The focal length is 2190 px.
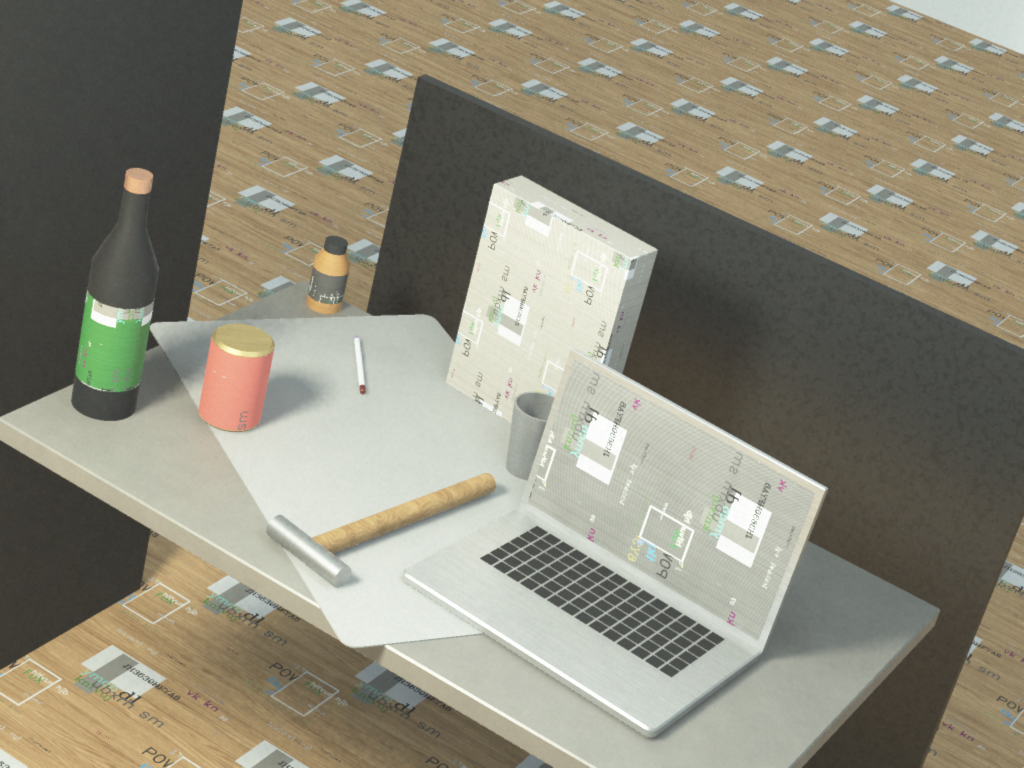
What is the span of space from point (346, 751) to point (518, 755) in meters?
0.26

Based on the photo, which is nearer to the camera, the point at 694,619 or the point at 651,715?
the point at 651,715

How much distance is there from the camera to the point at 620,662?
2.33 meters

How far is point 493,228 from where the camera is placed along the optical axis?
2.68 meters

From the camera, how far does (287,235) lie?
449.1 centimetres

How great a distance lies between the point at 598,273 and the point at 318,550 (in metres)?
0.50

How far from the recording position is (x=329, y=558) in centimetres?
235.4

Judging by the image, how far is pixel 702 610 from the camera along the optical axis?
2446mm

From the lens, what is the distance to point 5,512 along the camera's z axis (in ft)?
9.63

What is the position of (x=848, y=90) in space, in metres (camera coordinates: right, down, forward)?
(0.928, -0.810, 6.041)

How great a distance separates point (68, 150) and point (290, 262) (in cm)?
169.0

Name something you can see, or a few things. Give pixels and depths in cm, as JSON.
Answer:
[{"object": "laptop", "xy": [633, 552], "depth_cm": 248.3}, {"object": "bottle", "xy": [329, 277], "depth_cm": 286.4}]

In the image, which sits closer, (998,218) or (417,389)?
(417,389)

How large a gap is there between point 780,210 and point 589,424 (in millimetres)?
2803

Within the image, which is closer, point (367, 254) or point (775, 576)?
point (775, 576)

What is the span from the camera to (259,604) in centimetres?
337.2

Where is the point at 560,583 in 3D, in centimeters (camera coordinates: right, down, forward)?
(5.4, 22.2, 243.6)

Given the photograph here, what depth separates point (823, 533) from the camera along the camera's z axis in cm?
289.0
